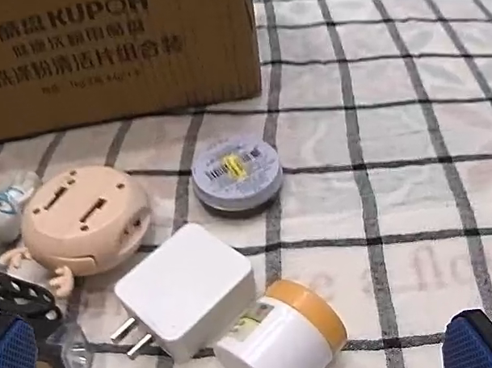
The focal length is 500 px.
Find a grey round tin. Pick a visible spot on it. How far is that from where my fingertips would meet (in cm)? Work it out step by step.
Where the fingertips would meet: at (242, 310), depth ~ 12.9 cm
Grey round tin: at (237, 176), depth ~ 26.9 cm
Ahead = object depth - fingertip depth = 26.9 - 12.9 = 14.0 cm
Right of the fingertips ~ -0.2 cm
Down from the fingertips ~ -3.5 cm
Total distance = sqrt(ahead**2 + right**2 + down**2) = sqrt(14.0**2 + (-0.2)**2 + (-3.5)**2) = 14.4 cm
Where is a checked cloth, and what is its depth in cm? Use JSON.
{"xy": [483, 132], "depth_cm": 29.4}
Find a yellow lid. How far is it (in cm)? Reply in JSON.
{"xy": [291, 293], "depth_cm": 18.9}
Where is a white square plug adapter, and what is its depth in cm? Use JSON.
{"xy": [187, 293], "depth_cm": 21.5}
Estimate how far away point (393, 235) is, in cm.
24.8
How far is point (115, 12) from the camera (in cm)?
28.6
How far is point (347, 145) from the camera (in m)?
0.30
